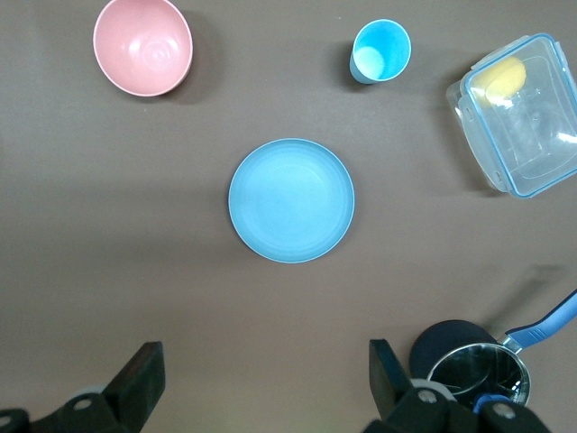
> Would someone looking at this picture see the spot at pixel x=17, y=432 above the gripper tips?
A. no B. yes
A
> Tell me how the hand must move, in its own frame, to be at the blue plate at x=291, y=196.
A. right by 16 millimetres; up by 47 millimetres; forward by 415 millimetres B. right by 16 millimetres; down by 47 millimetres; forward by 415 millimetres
A
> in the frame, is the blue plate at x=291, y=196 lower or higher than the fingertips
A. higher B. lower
A
